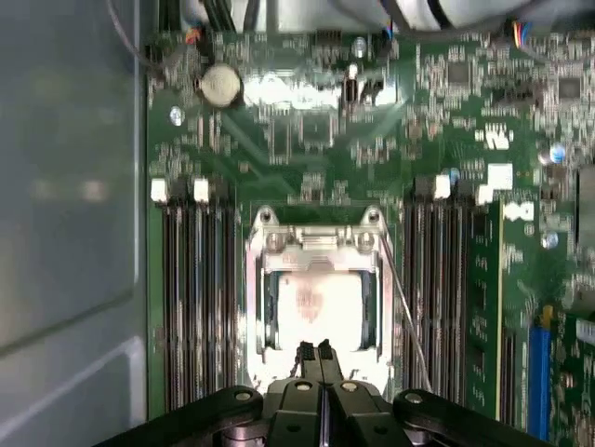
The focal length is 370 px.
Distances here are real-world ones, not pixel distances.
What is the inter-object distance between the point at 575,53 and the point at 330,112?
131mm

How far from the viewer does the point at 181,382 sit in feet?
0.630

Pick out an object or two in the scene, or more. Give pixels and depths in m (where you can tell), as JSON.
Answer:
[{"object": "thin wire lever", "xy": [402, 297]}, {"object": "cpu cover", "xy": [315, 240], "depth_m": 0.185}]

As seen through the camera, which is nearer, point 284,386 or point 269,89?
point 284,386

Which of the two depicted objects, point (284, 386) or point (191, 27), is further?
point (191, 27)

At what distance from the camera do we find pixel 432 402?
0.105 metres

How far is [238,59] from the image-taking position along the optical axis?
19.0 cm

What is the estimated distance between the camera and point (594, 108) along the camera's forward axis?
190 millimetres

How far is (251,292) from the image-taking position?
7.48 inches

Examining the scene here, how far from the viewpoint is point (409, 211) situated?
0.611ft

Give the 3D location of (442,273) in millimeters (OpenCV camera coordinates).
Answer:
(75, 22, 188)

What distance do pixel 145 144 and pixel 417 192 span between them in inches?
5.50

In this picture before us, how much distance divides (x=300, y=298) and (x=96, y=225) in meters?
0.098

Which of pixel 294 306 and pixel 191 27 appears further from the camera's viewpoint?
pixel 191 27

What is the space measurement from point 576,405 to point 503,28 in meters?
0.181

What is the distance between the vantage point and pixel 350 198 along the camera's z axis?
19.1 centimetres

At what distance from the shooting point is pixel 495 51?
0.190 m

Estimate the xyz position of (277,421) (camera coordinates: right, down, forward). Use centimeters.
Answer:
(-0.4, 4.6, 8.9)
